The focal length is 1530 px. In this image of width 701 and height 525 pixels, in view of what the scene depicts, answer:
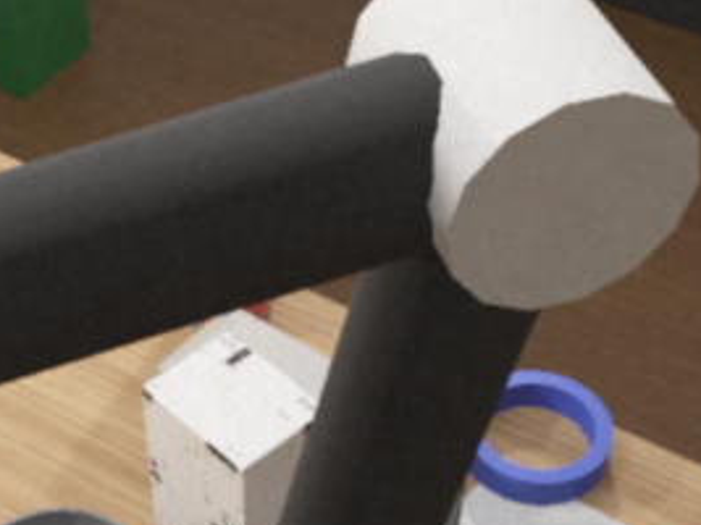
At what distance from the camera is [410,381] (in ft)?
1.135

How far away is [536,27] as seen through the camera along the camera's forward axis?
305mm

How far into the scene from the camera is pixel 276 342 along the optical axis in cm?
100.3

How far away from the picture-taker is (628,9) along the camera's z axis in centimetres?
287.5

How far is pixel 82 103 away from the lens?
264.8 cm

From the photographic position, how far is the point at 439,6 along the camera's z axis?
31.6 cm

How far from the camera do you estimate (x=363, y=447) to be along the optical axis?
1.186 feet
